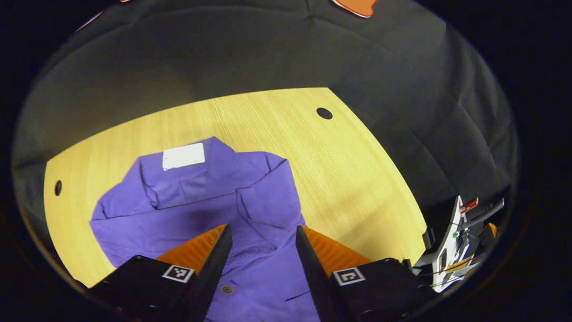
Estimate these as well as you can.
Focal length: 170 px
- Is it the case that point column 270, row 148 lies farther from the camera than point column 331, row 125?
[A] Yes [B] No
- B
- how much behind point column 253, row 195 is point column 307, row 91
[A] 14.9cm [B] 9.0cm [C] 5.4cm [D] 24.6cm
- D
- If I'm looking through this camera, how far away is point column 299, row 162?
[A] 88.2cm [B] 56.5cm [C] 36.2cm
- C
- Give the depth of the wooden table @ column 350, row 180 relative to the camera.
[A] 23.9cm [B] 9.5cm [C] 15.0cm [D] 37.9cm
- D
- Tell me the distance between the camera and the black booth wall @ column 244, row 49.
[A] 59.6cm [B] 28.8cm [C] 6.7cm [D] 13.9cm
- B
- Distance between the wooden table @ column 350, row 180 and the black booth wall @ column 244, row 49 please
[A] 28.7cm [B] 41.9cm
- B
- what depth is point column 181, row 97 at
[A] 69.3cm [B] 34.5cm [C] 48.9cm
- B
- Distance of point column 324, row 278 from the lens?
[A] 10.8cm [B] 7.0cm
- B
